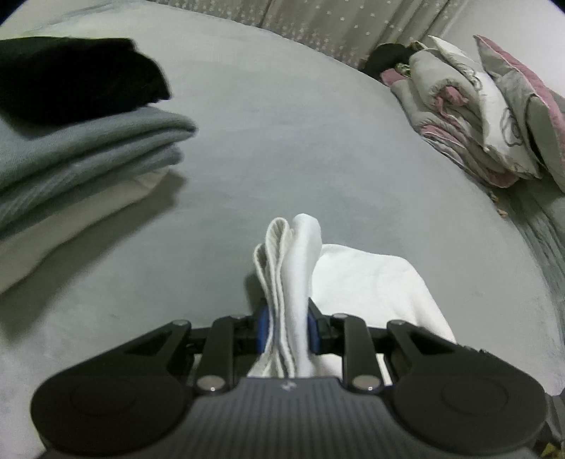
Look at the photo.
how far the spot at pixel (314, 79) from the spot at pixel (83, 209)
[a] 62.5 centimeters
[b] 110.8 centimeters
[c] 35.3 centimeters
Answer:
[a] 62.5 centimeters
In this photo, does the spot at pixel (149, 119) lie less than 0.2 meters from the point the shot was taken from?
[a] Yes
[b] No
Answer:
[a] Yes
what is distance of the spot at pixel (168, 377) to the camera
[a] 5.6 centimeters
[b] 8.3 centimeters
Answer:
[a] 5.6 centimeters
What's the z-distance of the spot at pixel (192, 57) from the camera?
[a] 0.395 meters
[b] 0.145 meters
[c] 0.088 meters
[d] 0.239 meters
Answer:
[a] 0.395 meters
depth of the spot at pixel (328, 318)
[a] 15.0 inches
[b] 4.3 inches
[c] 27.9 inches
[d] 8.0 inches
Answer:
[b] 4.3 inches
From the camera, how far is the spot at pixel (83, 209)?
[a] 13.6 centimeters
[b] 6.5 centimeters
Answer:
[a] 13.6 centimeters
